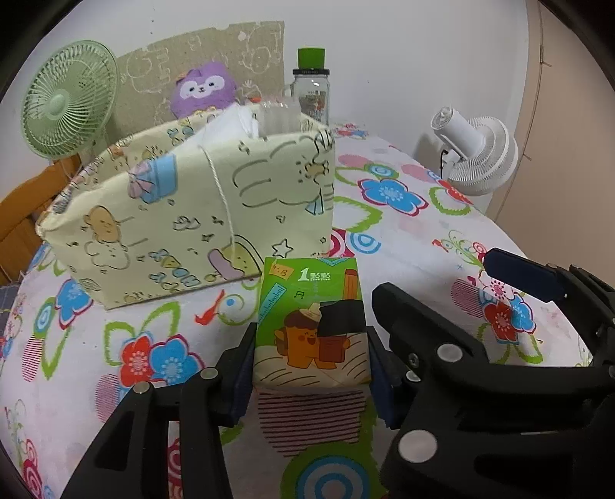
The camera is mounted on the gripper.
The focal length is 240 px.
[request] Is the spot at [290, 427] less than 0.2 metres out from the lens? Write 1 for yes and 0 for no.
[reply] 1
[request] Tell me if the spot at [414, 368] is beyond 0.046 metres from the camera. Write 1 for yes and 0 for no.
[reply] 1
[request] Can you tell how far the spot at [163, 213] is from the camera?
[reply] 0.105 metres
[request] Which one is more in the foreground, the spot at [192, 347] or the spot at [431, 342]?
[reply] The spot at [431, 342]
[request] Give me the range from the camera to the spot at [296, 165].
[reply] 0.113 metres
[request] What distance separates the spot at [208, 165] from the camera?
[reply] 0.097 metres
